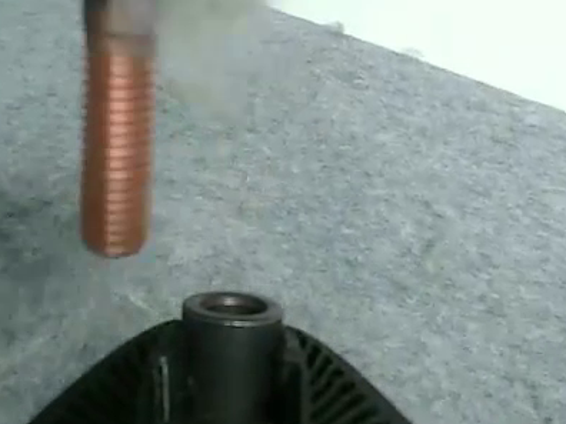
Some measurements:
Prompt: Which is the closer of the two, point [336, 150] or point [129, 134]? Return JSON.
Response: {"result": "point [129, 134]"}

Prompt: Compute the depth of point [199, 120] in camera coordinates. (Unit: centimetres) Return JSON.
Response: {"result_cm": 36.1}

Prompt: Estimate how far from the lens point [59, 96] is. (Unit: centimetres) Return JSON.
Response: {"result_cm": 36.2}

Prompt: Depth estimate for point [510, 357], please. (Unit: centimetres) Return JSON.
Response: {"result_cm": 25.8}

Prompt: Distance from point [510, 357] to point [562, 24]? (Unit: centimetres) Return JSON.
Response: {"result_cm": 23.4}

